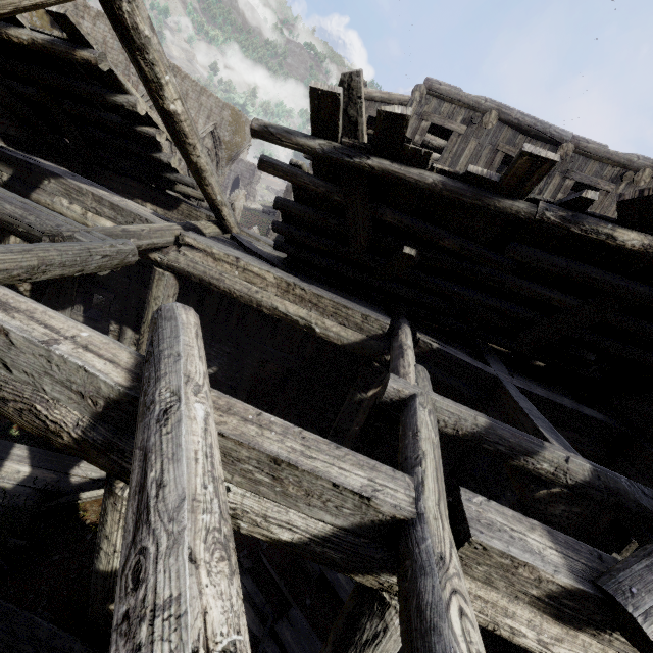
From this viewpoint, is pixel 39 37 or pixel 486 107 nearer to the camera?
pixel 39 37

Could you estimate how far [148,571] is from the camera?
1.16 m

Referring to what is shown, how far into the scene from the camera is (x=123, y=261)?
4691 millimetres

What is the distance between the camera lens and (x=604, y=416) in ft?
19.8

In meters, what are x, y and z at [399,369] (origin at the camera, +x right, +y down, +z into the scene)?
(0.99, 0.59, 4.45)

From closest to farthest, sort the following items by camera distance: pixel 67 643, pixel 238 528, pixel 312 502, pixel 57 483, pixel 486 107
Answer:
pixel 312 502 < pixel 238 528 < pixel 67 643 < pixel 57 483 < pixel 486 107

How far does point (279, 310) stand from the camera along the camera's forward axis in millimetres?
6246

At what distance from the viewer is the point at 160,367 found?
2215 mm

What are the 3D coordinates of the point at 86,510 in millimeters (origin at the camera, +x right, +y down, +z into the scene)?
(-4637, 3554, 6301)

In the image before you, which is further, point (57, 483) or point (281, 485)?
point (57, 483)

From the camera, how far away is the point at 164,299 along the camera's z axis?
6785 mm

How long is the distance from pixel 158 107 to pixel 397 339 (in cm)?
501

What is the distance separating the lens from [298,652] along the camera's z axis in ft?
16.9

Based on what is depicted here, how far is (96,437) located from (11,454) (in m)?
5.67

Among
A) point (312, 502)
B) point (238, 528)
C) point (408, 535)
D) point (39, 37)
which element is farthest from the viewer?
point (39, 37)

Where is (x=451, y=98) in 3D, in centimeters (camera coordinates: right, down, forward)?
(359, -654, 937)

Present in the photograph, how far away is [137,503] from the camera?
56.4 inches

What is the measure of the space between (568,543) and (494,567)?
76 centimetres

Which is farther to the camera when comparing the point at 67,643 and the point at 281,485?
the point at 67,643

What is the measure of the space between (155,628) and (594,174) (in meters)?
12.7

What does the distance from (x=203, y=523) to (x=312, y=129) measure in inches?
171

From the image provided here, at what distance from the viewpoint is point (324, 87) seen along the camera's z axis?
11.9ft

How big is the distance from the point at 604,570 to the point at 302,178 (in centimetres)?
531
